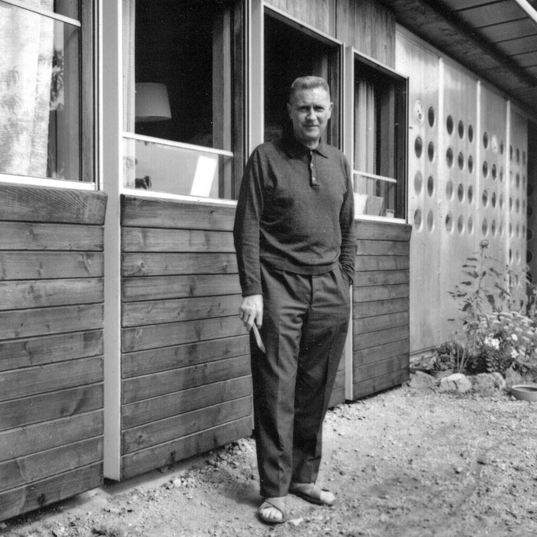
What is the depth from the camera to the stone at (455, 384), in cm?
679.3
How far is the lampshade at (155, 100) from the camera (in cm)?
412.1
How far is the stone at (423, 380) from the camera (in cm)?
695.3
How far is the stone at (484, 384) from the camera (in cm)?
682.4
